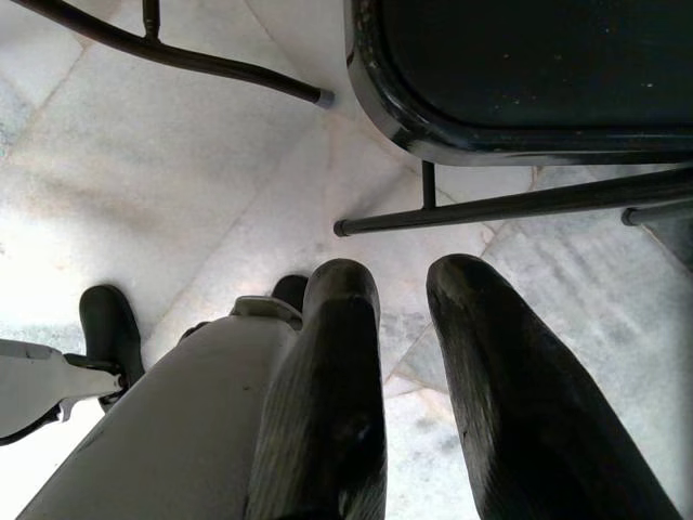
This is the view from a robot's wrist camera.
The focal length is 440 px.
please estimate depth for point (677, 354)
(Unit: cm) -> The camera is 67.0 centimetres from point (677, 354).
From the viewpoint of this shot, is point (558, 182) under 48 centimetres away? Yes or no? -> no
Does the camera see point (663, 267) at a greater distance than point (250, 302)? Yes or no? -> yes
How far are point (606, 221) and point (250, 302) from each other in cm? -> It's about 57.2 centimetres.
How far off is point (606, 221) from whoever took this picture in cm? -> Roughly 65.5 centimetres from the viewpoint.
